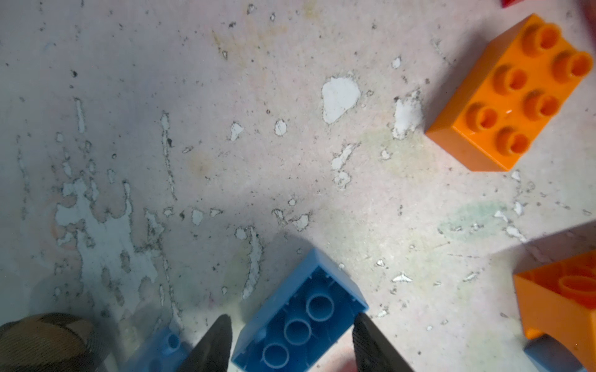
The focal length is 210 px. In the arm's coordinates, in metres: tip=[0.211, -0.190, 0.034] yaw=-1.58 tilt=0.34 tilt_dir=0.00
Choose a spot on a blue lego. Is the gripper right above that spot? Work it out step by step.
Blue lego: at (305, 316)
Where the gripper would land: (291, 317)
Error right in the image ≈ 0.006 m
Error up in the image ≈ 0.001 m
Image right, in the arm's axes = (cos(yaw), sin(yaw)) = (cos(-1.58), sin(-1.58)) = (-0.009, -1.000)
Image up, in the arm's axes = (-sin(yaw), cos(yaw)) = (1.000, -0.009)
Move = error right × image right + error up × image up = 0.006 × (-0.009, -1.000) + 0.001 × (1.000, -0.009) = (0.001, -0.006) m
New position = tip + move = (0.211, -0.190) + (0.001, -0.006) = (0.212, -0.196) m
Length of the move = √(0.001² + (-0.006)²) = 0.006 m
Lined up (within 0.02 m)? 0.006 < 0.02, so yes
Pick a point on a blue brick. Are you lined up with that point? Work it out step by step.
Blue brick: at (162, 353)
Where the gripper would land: (291, 317)
Error right in the image ≈ -0.070 m
Error up in the image ≈ -0.030 m
Image right, in the arm's axes = (cos(yaw), sin(yaw)) = (cos(-1.58), sin(-1.58)) = (-0.009, -1.000)
Image up, in the arm's axes = (-sin(yaw), cos(yaw)) = (1.000, -0.009)
Move = error right × image right + error up × image up = -0.070 × (-0.009, -1.000) + (-0.030) × (1.000, -0.009) = (-0.029, 0.070) m
New position = tip + move = (0.211, -0.190) + (-0.029, 0.070) = (0.182, -0.120) m
Length of the move = √((-0.029)² + 0.070²) = 0.076 m
Lined up (within 0.02 m)? 0.076 ≥ 0.02, so no
